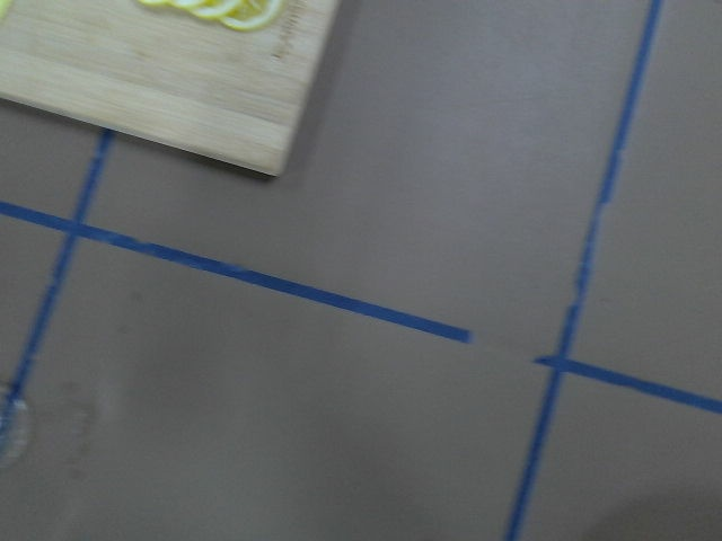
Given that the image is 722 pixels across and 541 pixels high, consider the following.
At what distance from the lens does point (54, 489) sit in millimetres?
391

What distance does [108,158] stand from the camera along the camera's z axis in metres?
0.416

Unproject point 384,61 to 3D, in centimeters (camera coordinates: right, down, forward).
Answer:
(1.8, -17.0, 42.8)

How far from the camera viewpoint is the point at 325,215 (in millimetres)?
414

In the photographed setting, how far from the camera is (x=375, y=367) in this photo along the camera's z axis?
40.3 cm

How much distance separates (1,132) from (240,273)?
22.5 cm

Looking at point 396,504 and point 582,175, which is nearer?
point 396,504

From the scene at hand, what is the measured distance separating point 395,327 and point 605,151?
0.222 metres

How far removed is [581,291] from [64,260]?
0.406 metres

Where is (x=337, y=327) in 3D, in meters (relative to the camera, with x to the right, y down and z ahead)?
(-0.019, 0.046, 0.406)

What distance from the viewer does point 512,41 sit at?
431mm

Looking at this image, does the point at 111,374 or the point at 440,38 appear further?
the point at 440,38

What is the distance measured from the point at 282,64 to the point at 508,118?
0.609 feet

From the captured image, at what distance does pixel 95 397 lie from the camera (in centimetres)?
39.8

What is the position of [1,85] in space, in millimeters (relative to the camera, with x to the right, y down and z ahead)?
(-281, -143, 404)

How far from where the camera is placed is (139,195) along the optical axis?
414 mm

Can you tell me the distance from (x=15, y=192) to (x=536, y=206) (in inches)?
16.31

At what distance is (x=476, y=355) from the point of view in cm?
40.5

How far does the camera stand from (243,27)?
1.342 ft

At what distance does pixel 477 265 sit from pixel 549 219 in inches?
2.72
